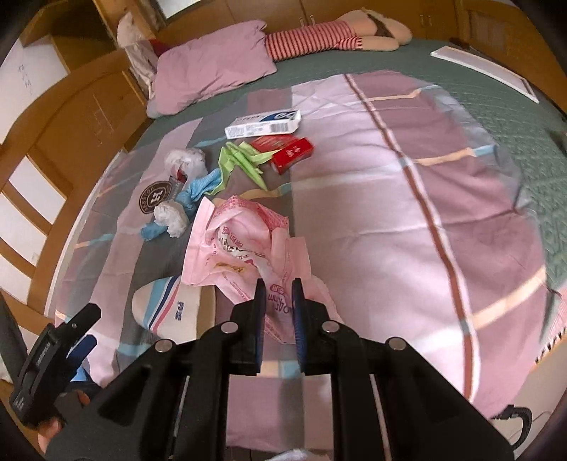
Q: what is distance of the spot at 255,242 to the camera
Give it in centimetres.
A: The depth is 13.7 cm.
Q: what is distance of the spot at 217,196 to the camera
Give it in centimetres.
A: The depth is 30.4 cm.
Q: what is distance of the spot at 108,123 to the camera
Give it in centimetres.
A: The depth is 58.3 cm.
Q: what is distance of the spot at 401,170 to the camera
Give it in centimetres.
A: The depth is 23.6 cm.
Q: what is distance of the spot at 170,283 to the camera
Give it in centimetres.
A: The depth is 20.4 cm.
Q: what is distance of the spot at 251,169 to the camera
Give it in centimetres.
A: The depth is 27.6 cm.
